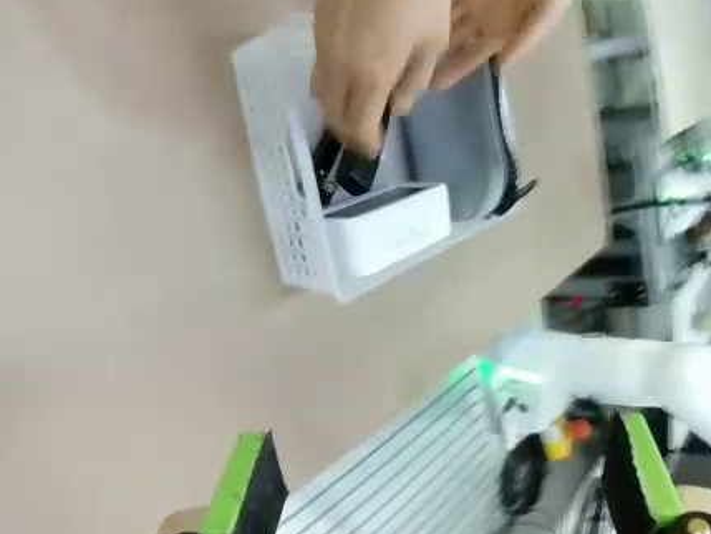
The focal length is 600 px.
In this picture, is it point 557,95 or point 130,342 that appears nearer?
point 130,342

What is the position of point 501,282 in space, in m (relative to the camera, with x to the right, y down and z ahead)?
(0.190, 0.020, 0.763)

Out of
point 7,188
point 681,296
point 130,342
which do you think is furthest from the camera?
point 681,296

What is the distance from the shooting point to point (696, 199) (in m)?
1.800

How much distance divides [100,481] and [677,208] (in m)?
2.061

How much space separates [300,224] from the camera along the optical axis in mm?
456

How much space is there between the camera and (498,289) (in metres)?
0.759

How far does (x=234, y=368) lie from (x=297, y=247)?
109mm

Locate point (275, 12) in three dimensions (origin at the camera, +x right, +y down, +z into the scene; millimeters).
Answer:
(-72, -219, 484)

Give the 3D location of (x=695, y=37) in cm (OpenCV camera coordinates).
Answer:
(145.6, -101.6, 218.3)

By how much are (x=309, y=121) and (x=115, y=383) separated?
0.883ft

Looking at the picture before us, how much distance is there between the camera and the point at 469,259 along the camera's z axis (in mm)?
710

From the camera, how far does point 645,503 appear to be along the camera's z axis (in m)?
0.097

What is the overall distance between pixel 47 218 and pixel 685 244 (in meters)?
2.308

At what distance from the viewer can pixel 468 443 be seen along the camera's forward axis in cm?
96.8

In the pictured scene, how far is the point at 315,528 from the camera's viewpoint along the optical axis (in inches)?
28.41

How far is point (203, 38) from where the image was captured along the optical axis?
0.435 m

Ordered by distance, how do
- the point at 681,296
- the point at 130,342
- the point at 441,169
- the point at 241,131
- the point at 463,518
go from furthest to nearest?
the point at 681,296
the point at 463,518
the point at 441,169
the point at 241,131
the point at 130,342

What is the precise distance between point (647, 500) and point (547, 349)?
36.63 inches

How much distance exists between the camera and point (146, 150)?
407 mm

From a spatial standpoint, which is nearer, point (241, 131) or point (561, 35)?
point (241, 131)

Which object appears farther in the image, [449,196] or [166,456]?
[449,196]

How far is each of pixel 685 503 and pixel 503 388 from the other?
93.3 cm
